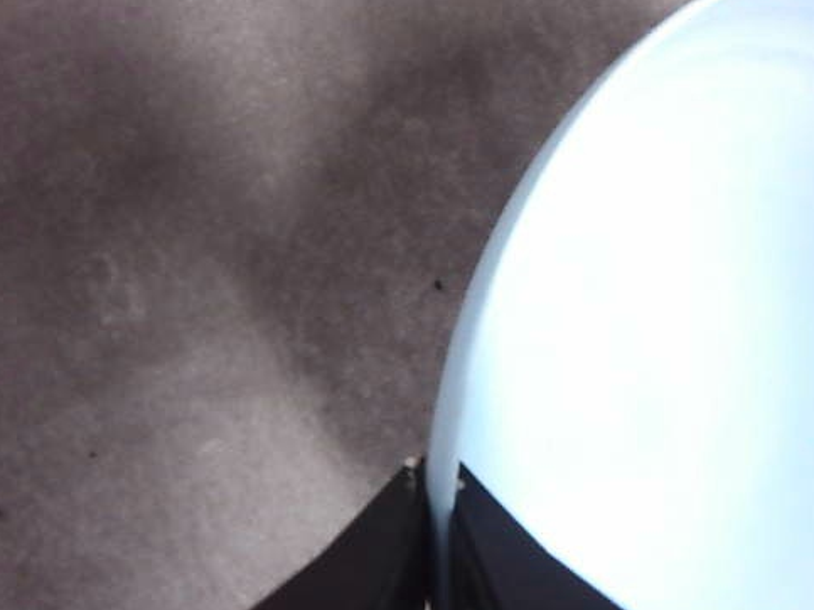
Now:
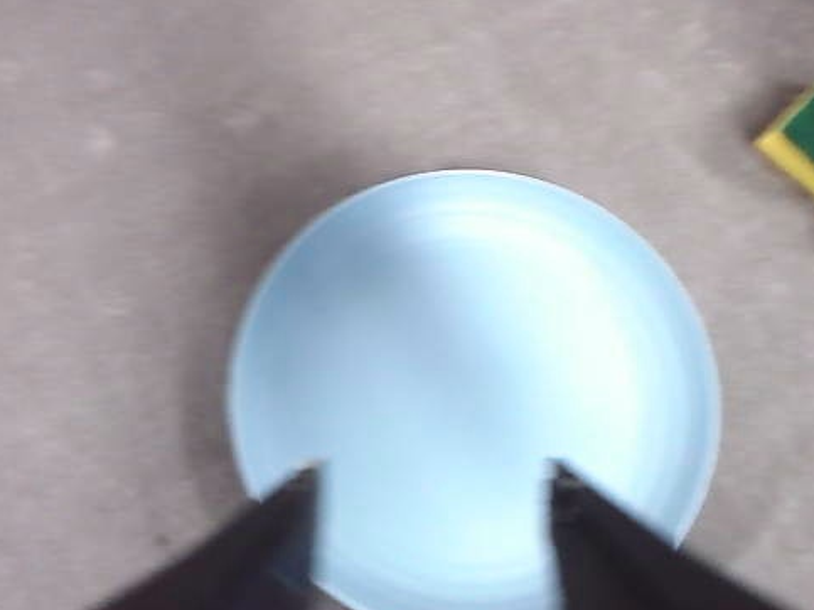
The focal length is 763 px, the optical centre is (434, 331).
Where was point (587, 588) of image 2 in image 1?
on the gripper
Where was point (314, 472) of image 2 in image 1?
on the gripper
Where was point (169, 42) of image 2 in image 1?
out of view
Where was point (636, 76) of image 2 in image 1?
out of view
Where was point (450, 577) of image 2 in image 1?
hidden
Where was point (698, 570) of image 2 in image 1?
on the gripper
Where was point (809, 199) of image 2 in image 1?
out of view
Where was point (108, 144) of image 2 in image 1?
out of view
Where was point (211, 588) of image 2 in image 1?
on the gripper
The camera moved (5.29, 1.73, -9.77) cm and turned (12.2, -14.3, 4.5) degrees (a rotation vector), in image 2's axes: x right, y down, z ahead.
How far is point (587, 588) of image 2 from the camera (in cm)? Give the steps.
In image 1: it moves with the camera, so can't triangulate
Depth by eye ≈ 10.7 cm
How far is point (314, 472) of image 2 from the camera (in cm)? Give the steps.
In image 1: it moves with the camera, so can't triangulate
Depth by eye ≈ 13.1 cm
